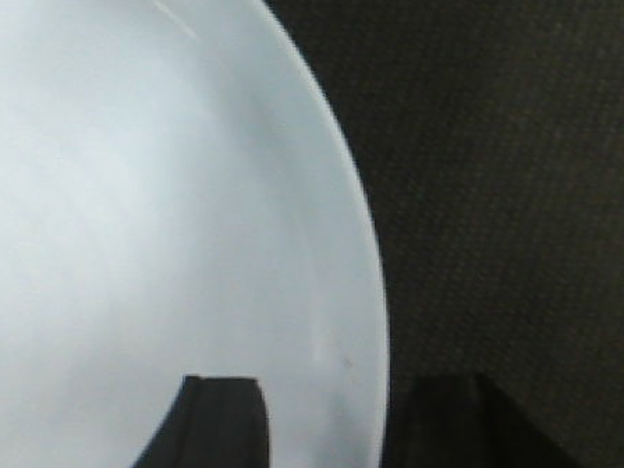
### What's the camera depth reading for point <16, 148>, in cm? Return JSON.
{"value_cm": 13.1}

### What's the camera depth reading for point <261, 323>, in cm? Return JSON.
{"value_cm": 12.9}

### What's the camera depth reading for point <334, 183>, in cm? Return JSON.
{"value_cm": 11.6}

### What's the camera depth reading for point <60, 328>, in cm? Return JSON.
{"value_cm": 13.2}

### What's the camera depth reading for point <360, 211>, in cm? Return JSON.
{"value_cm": 11.4}

